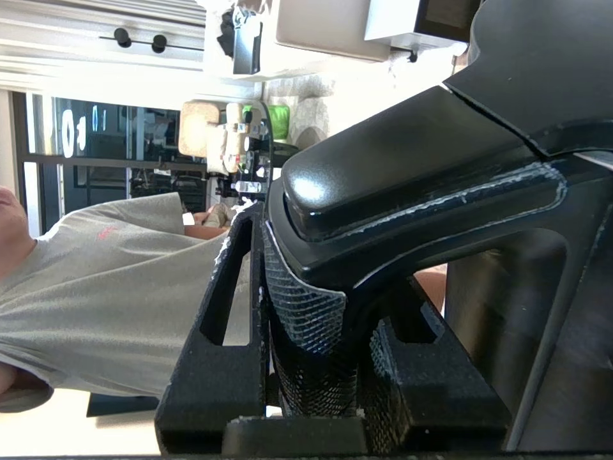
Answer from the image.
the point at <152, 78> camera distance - 12.2 ft
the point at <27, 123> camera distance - 12.5 ft
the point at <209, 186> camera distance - 15.8 ft
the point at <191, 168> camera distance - 14.7 ft
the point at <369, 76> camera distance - 7.3 ft
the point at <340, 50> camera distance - 5.6 ft
